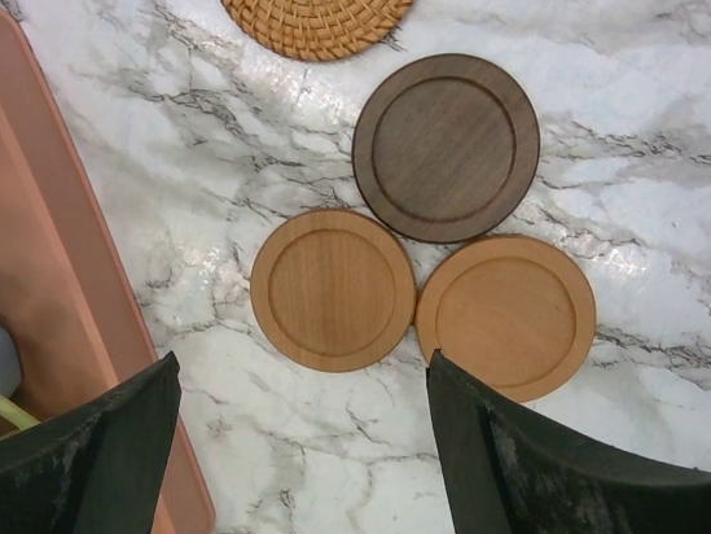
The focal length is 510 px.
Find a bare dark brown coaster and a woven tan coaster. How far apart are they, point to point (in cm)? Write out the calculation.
Bare dark brown coaster: pixel (444, 148), depth ≈ 24.8 cm
Woven tan coaster: pixel (310, 25), depth ≈ 24.6 cm
Difference across the image ≈ 8.9 cm
Depth difference = 24.8 - 24.6 = 0.2 cm
Straight-line distance = √(difference across the image² + depth difference²) = √(8.9² + 0.2²) = 8.9 cm
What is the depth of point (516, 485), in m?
0.08
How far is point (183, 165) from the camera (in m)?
0.28
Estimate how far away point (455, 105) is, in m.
0.24
